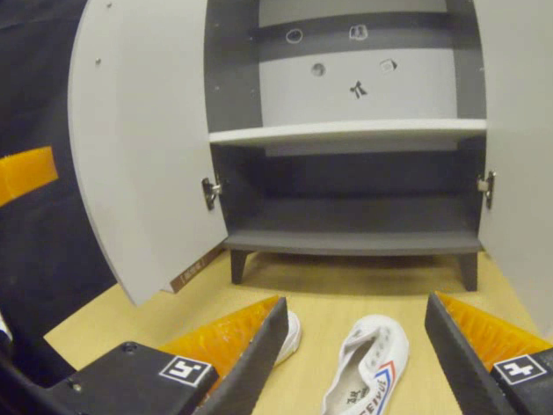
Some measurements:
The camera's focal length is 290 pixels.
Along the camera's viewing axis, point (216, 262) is 658 millimetres out.
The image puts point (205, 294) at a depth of 534 millimetres.
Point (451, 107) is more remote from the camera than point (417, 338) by 188 millimetres.
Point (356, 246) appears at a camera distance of 412 millimetres.
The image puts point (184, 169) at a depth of 435 millimetres.
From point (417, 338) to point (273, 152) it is 570 millimetres.
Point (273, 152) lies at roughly 708 millimetres from the camera.
